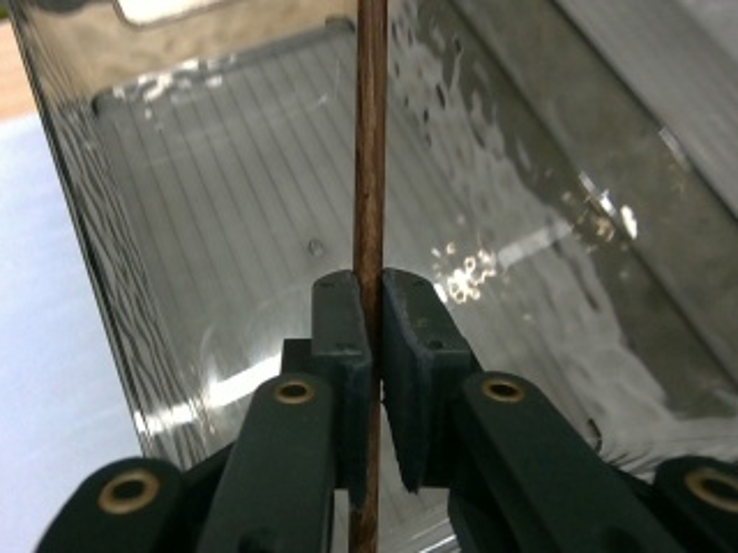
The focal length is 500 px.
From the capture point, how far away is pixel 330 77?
26.4cm

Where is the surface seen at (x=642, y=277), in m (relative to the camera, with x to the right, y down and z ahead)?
(0.082, 0.000, 0.158)

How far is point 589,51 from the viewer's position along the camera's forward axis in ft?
0.617

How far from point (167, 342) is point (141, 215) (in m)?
0.064

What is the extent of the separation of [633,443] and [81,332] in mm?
224

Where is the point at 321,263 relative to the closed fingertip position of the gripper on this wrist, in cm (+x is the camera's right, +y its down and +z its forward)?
(-2.2, -1.3, 11.1)

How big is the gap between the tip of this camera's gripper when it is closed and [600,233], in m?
0.093

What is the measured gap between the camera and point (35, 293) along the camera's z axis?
0.681 ft

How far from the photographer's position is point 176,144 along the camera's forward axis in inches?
9.49

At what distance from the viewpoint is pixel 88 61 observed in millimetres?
235

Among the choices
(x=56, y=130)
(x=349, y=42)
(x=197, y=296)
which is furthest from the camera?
(x=349, y=42)

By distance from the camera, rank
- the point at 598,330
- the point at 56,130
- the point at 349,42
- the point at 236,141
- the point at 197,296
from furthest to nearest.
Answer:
the point at 349,42 > the point at 236,141 > the point at 197,296 > the point at 598,330 > the point at 56,130

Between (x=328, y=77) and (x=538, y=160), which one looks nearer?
(x=538, y=160)

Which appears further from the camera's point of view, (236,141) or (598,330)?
(236,141)

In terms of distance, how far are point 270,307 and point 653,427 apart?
15.0cm

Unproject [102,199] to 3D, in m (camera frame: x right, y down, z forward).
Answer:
(-0.104, -0.030, 0.187)

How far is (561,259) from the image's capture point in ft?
0.624

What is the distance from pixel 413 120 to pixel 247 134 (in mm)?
84

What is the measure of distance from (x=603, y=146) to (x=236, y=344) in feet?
0.541

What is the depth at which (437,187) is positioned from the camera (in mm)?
244

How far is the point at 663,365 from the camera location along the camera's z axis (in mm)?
164

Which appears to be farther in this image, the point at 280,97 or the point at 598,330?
the point at 280,97

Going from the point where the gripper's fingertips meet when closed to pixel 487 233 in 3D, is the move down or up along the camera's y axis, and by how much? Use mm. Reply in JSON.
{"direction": "up", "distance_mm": 27}

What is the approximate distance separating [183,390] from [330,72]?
0.178m

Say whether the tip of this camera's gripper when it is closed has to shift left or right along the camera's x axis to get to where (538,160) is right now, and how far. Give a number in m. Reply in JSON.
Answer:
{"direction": "right", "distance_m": 0.059}

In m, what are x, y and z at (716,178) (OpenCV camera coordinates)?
(0.172, -0.049, 0.263)

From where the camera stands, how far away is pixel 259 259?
0.223 m
